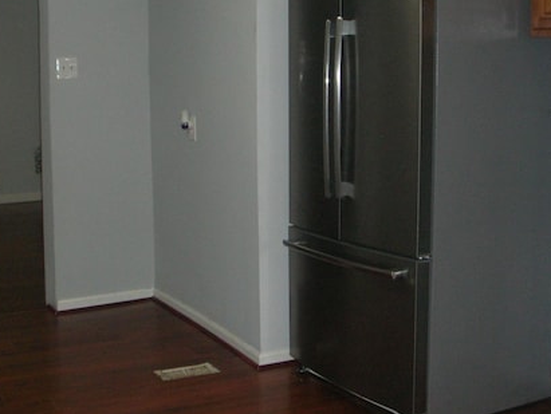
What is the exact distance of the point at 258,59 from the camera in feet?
13.2

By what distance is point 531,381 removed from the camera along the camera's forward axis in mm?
3760

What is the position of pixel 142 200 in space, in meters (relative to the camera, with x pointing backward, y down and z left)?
(-5.33, -0.04, 0.83)

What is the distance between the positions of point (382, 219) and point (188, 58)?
175 cm

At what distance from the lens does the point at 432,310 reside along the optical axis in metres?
3.41

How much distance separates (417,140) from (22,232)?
16.8 ft

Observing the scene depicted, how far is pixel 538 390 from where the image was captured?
12.4ft

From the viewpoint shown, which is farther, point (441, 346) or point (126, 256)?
point (126, 256)

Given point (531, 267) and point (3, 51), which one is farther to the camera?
point (3, 51)

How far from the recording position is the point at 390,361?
11.6ft

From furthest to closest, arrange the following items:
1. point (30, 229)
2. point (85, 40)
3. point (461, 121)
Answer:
point (30, 229) → point (85, 40) → point (461, 121)

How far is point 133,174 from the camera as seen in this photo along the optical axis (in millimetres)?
5283

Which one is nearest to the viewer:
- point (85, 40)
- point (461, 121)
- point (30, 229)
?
point (461, 121)

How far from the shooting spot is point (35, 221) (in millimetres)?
8068

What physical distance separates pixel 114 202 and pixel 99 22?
1.10 metres

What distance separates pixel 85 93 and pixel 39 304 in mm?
1357

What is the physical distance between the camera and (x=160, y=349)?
4.52 m

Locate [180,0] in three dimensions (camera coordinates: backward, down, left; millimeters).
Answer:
(-4754, -1155, 532)

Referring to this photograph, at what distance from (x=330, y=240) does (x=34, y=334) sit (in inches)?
75.8

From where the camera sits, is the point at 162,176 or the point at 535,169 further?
the point at 162,176

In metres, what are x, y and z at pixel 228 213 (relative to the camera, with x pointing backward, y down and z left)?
(-4.43, 0.03, 0.24)

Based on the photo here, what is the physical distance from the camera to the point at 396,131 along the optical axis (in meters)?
3.41

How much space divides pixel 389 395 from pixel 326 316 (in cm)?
48
